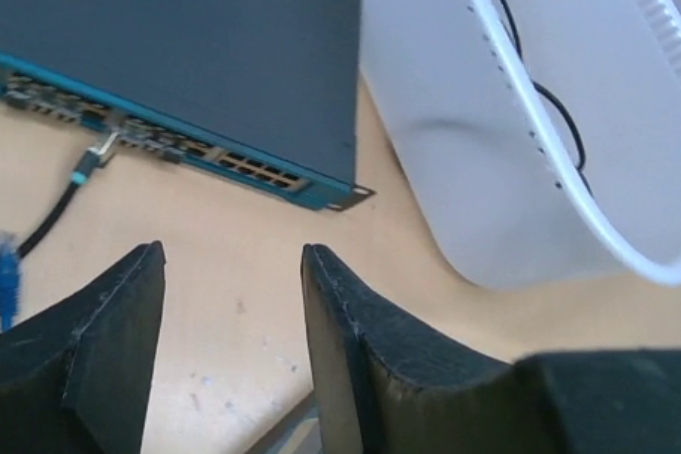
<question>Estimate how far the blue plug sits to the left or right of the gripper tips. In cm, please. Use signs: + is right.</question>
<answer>-12</answer>
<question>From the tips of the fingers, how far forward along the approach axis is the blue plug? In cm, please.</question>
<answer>7</answer>
